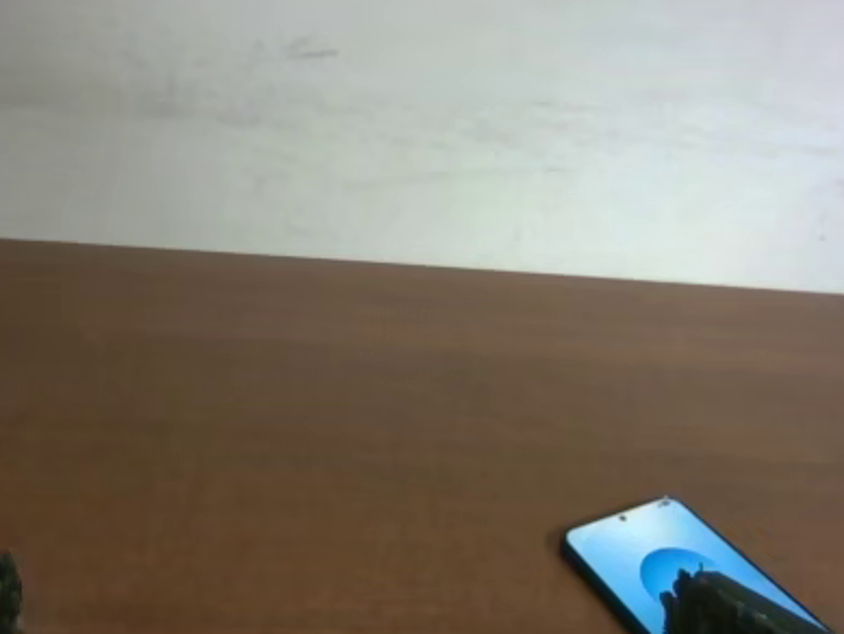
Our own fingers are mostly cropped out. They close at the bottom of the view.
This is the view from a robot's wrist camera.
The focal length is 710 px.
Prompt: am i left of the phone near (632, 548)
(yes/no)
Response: Yes.

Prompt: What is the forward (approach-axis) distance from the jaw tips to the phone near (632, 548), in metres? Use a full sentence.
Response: To be level with the phone near (632, 548), the gripper must still advance 0.189 metres.

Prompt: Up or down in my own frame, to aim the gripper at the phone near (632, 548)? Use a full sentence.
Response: In gripper coordinates, the vertical direction toward the phone near (632, 548) is down.

